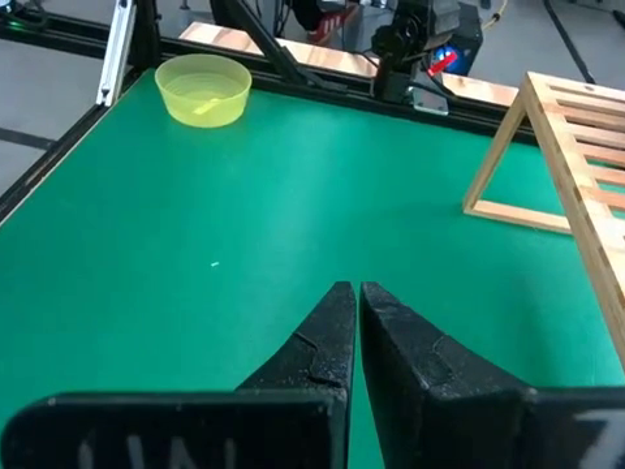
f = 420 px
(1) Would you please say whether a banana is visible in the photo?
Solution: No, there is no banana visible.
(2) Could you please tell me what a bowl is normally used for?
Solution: Holding food or liquids
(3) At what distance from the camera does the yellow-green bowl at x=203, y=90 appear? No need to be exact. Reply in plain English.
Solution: That's 58 centimetres.
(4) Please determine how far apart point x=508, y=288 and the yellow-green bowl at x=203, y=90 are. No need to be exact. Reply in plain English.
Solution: The distance is about 45 centimetres.
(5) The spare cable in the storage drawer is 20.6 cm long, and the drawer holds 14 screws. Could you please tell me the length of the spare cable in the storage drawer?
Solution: The spare cable is 20.6 cm long.
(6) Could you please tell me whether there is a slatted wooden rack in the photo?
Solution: Yes, there is a slatted wooden rack.
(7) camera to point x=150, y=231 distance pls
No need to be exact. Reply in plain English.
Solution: Around 42 centimetres.
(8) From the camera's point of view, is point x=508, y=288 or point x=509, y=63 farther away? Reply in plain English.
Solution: Point x=509, y=63 is further.
